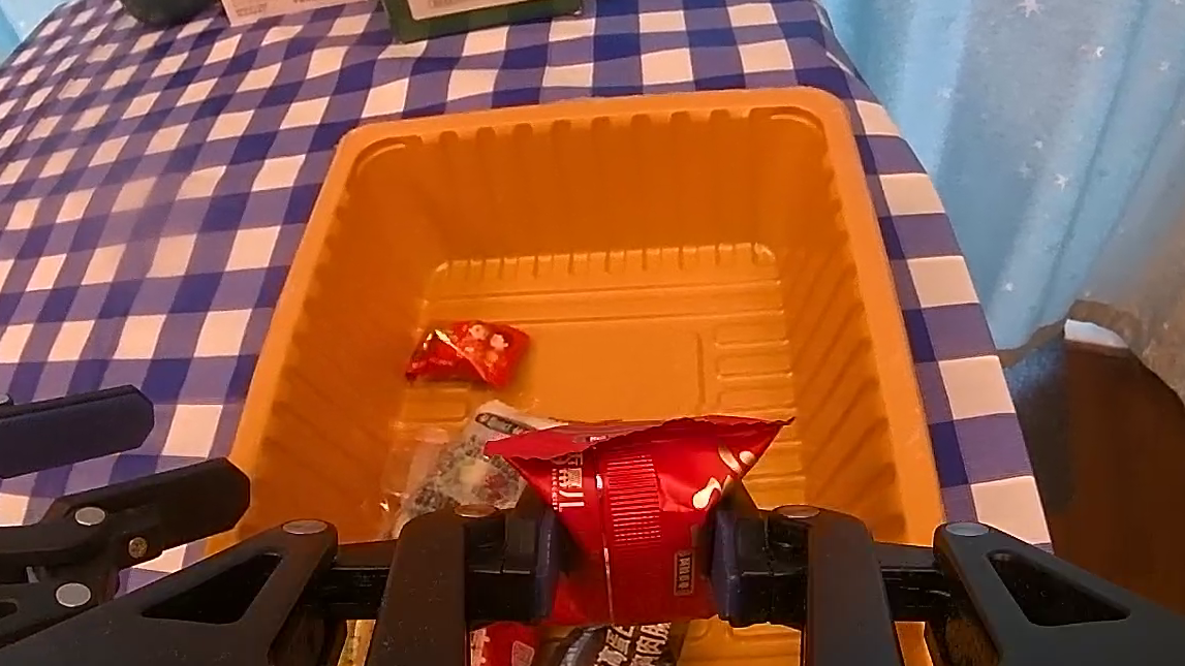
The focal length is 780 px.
Prompt: camera-relative depth of the small red sachet versus the shiny red snack packet: closer or farther?
Response: farther

Prompt: Which way across the photo must the orange tray @ (873, 302) be dragged so that it reaches the small red sachet? Answer right or left.
Response: left

Prompt: The shiny red snack packet remains still. In the picture, must the orange tray @ (873, 302) travel down or up to get to it?
Response: down

Prompt: Does the small red sachet span less than 3.8 cm in width?
Response: Yes.

Prompt: Someone wants to drag the shiny red snack packet to the small red sachet. Do they drag it right or left in the picture?
Response: left

